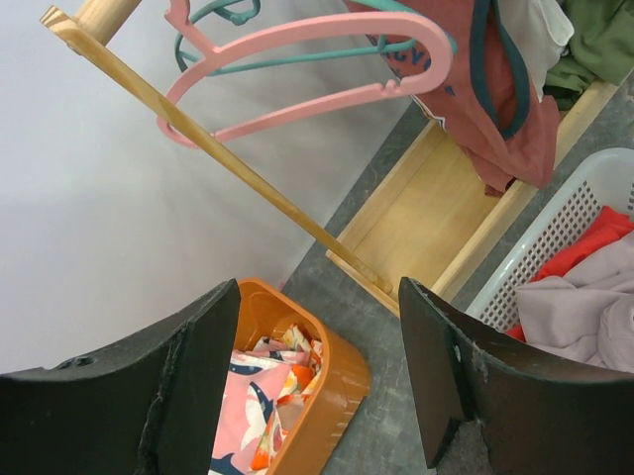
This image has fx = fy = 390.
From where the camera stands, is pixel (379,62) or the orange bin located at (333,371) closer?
The orange bin located at (333,371).
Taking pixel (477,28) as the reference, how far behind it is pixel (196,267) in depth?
Approximately 0.302 m.
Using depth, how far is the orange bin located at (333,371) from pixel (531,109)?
Approximately 0.449 m.
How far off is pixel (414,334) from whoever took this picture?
Approximately 0.123 m.
